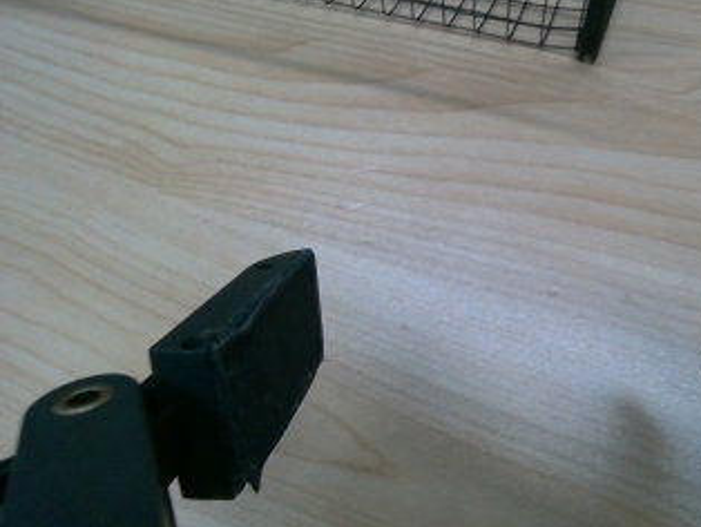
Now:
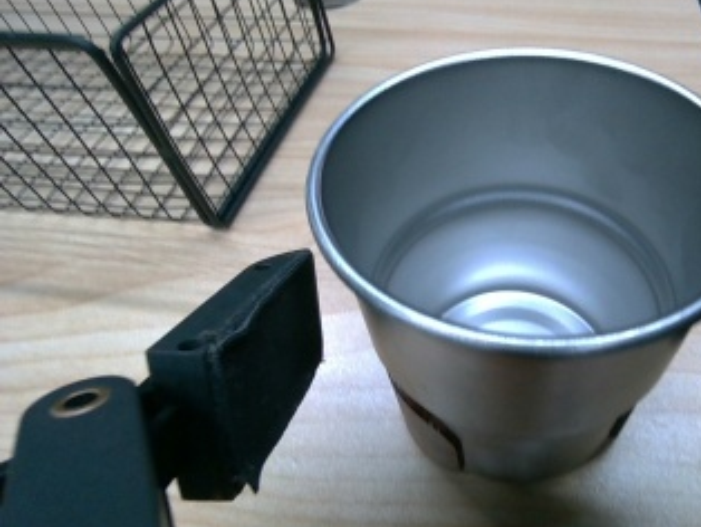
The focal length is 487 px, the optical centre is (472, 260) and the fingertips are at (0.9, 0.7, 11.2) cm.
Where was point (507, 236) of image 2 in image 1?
out of view
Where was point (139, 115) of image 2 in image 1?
out of view
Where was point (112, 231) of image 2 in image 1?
[469, 47]
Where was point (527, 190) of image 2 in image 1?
out of view
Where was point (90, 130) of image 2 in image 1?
out of view
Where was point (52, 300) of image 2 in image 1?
[433, 103]
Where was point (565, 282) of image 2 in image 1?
out of view
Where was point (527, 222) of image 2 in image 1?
out of view
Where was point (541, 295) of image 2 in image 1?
out of view
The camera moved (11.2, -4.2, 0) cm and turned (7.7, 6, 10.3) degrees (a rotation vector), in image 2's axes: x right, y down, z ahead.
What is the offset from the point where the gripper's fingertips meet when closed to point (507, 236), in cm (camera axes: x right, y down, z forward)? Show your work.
Match in image 1: out of view, so can't triangulate
Estimated depth ≈ 12.7 cm
Right of the camera = (x - centre x) · depth / focal length = (507 - 472) · 12.7 / 487 = 0.9 cm
Down from the camera = (y - centre y) · depth / focal length = (236 - 260) · 12.7 / 487 = -0.6 cm
Offset = (right, down, depth) - fingertips = (0.9, -0.6, 12.7) - (0.9, 0.7, 11.2) = (0.0, -1.3, 1.5) cm
If I closed now, would that point be between the fingertips? no
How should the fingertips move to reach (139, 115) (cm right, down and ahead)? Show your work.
Match in image 1: out of view, so can't triangulate
Estimated depth ≈ 14.8 cm
Right of the camera = (x - centre x) · depth / focal length = (139 - 472) · 14.8 / 487 = -10.1 cm
Down from the camera = (y - centre y) · depth / focal length = (115 - 260) · 14.8 / 487 = -4.4 cm
Offset = (right, down, depth) - fingertips = (-10.1, -4.4, 14.8) - (0.9, 0.7, 11.2) = (-11.0, -5.1, 3.6) cm
If I closed now, would that point be between the fingertips? no
